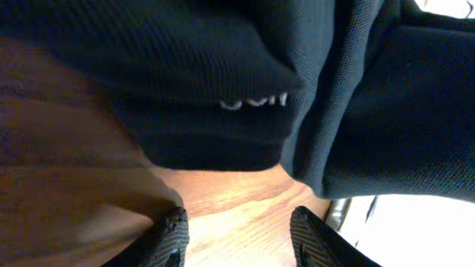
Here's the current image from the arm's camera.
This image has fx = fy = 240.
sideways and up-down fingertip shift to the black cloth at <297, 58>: Right 17 mm; up 62 mm
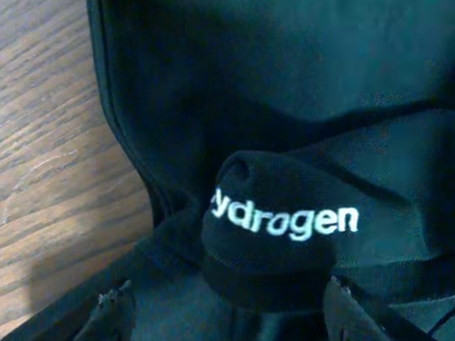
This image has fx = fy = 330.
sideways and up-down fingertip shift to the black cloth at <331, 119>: Right 39 mm; up 37 mm
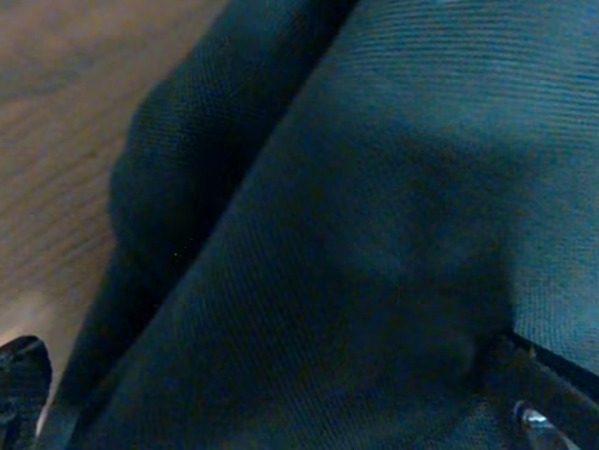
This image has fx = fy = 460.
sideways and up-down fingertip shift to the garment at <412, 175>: Right 29 mm; up 37 mm
